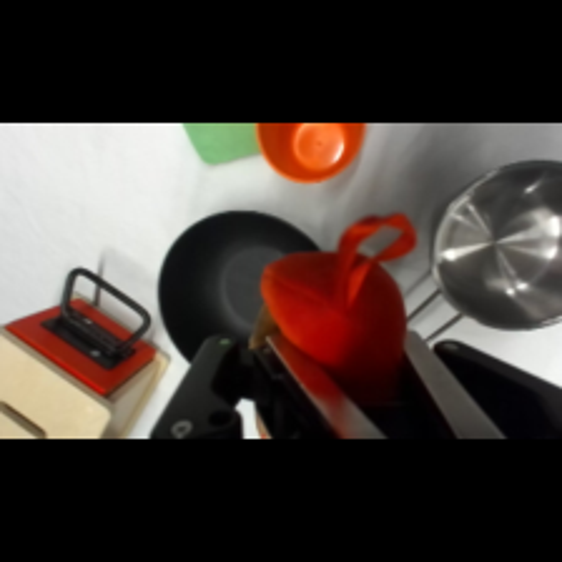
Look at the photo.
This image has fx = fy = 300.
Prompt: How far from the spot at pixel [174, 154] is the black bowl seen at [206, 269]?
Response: 12.6 cm

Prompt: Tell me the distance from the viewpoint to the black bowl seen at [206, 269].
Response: 32.4 cm

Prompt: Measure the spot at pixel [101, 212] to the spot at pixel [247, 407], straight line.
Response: 29.2 cm

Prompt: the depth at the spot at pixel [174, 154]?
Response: 31.9 cm

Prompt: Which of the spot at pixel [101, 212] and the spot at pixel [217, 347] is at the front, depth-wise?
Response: the spot at pixel [217, 347]

